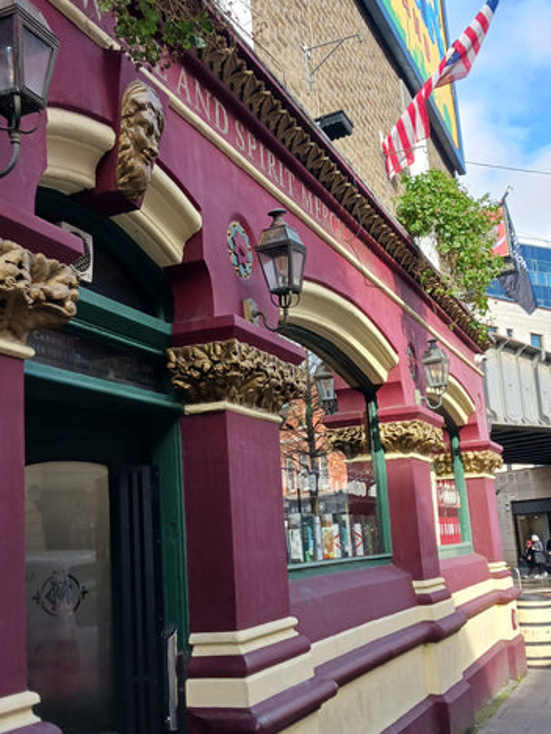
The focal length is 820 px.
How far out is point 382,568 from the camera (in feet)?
23.8

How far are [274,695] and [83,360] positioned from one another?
2015 millimetres

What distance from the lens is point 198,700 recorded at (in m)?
4.04

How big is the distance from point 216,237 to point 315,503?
2480mm

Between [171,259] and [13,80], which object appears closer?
[13,80]

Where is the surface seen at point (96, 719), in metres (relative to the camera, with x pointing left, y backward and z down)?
(0.93, -4.16, 1.83)

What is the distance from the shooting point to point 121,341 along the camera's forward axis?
3.99 metres

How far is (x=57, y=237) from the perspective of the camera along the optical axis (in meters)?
2.98

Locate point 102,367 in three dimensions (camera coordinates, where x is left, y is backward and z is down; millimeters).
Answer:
(824, -3913, 3)

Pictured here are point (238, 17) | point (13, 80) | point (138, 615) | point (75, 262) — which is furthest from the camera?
point (238, 17)

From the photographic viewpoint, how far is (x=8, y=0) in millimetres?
2689

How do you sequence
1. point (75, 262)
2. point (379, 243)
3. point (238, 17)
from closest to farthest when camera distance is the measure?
point (75, 262) < point (238, 17) < point (379, 243)

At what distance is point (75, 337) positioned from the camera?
3.74 m

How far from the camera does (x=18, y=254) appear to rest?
2776mm

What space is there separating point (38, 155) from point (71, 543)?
2.12 meters

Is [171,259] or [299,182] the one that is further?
[299,182]

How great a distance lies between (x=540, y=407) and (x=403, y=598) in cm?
1455

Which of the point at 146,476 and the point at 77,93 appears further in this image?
the point at 146,476

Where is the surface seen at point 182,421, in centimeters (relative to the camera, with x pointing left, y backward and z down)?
(51, -445, 30)

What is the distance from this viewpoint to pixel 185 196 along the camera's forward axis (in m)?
4.32

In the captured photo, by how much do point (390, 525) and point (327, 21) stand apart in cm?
517

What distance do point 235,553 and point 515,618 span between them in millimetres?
8419

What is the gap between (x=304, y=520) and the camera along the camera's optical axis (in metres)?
5.93
